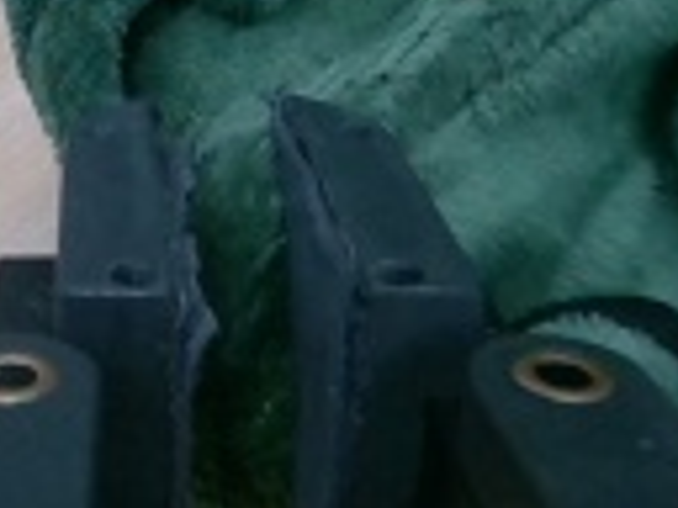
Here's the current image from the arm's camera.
Looking through the camera, pixel (145, 341) is about eight centimetres away.
Looking through the camera, pixel (670, 230) is about fourteen centimetres away.
Looking through the camera, pixel (156, 66) is about eleven centimetres away.
Looking through the camera, pixel (431, 256) is about eight centimetres away.
